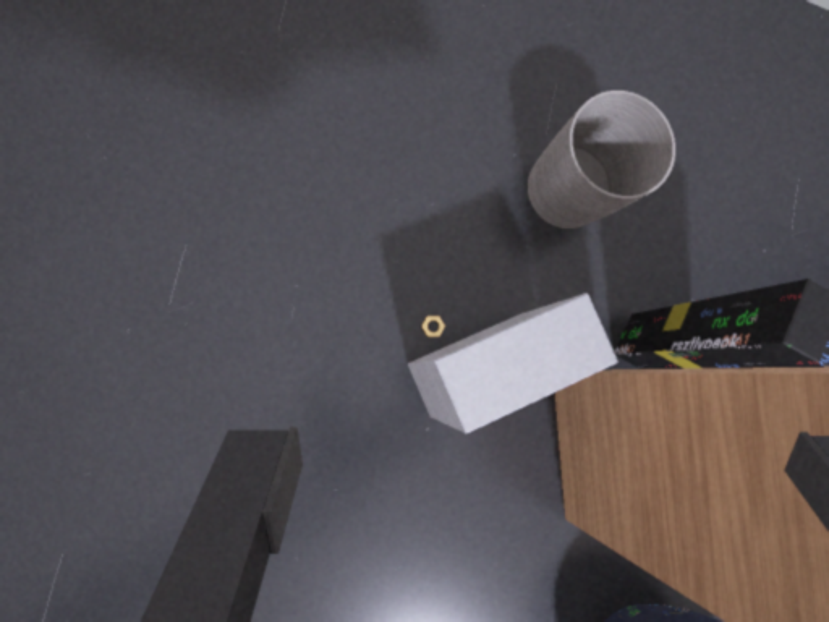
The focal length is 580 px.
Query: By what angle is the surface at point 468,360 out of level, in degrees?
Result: 0 deg.
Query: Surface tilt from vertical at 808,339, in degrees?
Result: 90 deg.
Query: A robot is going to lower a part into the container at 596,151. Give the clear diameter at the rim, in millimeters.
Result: 60 mm.
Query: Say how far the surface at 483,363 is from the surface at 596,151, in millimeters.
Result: 202 mm.
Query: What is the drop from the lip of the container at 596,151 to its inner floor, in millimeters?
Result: 74 mm.
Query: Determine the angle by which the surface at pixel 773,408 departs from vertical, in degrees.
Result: 0 deg.
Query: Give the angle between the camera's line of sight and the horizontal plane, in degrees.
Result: 80 deg.
